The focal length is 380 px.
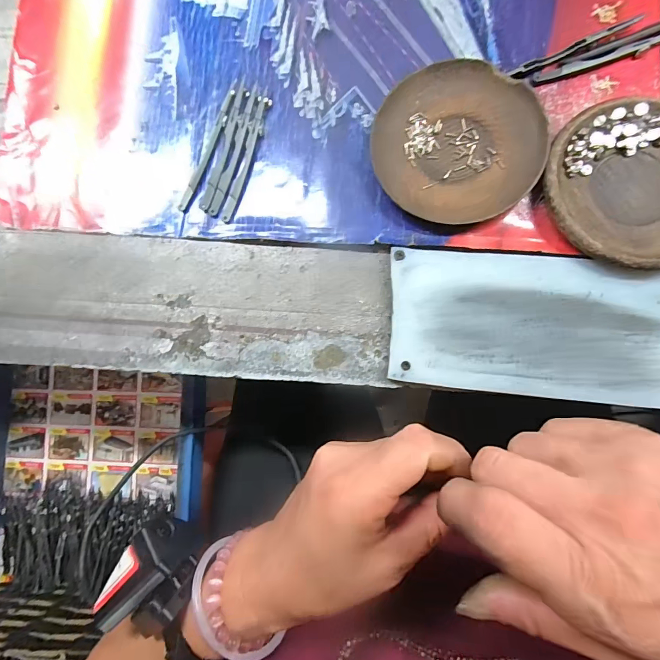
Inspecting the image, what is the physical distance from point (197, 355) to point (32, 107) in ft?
0.828

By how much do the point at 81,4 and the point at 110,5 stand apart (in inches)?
1.00

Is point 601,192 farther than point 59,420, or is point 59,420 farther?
point 59,420

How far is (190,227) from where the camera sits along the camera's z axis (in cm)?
29.0

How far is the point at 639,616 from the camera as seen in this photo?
11.2cm

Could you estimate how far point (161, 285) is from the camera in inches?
11.45

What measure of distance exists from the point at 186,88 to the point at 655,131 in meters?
0.336

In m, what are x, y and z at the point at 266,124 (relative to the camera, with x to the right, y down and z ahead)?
(-0.048, -0.157, 0.288)

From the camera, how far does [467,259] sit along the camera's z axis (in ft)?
0.856

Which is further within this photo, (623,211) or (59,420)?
(59,420)

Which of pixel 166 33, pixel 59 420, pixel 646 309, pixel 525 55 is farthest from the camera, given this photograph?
pixel 59 420

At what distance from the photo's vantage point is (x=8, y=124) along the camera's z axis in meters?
0.314

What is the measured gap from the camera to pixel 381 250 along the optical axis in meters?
0.273

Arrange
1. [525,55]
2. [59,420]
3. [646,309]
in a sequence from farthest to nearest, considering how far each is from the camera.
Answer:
1. [59,420]
2. [525,55]
3. [646,309]

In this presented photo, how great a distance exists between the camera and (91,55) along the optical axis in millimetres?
314

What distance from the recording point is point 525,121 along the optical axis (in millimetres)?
256

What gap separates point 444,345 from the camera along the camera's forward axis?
25.7 cm

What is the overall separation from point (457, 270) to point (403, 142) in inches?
3.93

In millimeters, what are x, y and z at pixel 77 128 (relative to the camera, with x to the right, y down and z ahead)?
(-207, -165, 311)

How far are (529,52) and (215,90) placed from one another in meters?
0.235

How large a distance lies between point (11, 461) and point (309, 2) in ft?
1.993

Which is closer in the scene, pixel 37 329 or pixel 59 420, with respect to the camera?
pixel 37 329

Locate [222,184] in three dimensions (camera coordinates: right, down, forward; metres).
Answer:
(-0.081, -0.110, 0.286)
